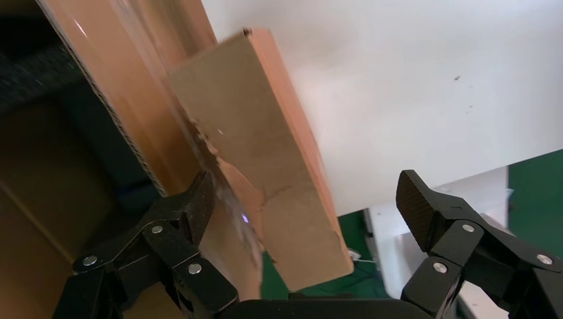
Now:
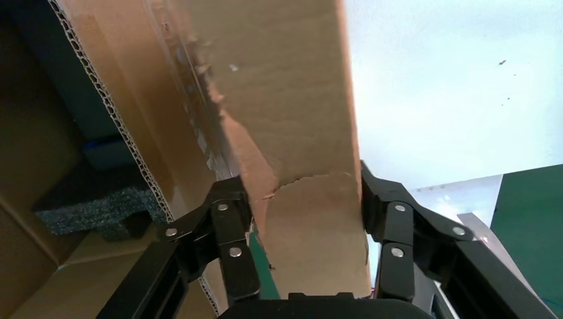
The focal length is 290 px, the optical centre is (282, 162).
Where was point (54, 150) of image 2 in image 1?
[94, 200]
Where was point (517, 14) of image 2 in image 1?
[459, 37]
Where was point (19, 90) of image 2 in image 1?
[67, 155]
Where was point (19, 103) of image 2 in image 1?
[67, 165]
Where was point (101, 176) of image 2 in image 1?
[134, 217]
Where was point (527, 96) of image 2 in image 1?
[489, 101]
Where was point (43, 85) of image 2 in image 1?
[83, 148]
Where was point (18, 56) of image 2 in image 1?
[65, 128]
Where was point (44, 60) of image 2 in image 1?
[84, 128]
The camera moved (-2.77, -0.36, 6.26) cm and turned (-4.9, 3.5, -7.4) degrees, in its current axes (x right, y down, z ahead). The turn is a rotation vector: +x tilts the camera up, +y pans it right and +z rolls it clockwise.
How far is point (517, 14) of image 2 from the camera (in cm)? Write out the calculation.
Match in image 1: (459, 37)
Lens distortion: small
Corrected for the turn = (459, 37) rotated by (4.9, -3.5, 7.4) degrees = (458, 35)
Disparity in x = 458 - 517 = -59 px
Pixels from centre = 458 - 282 = 176 px
Depth = (focal length * move right - pixels from centre * move ahead) / disparity = (290 * (-2.77) - 176 * 6.26) / (-59) = (-803.3 - 1101.76) / (-59) = -1905.06 / (-59) = 32.3 cm
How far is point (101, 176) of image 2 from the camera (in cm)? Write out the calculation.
Match in image 1: (134, 217)
Lens distortion: small
Corrected for the turn = (134, 217) rotated by (4.9, -3.5, 7.4) degrees = (108, 172)
Disparity in x = 108 - 101 = 7 px, too small to triangulate
Estimated depth ≈ 41.0 cm
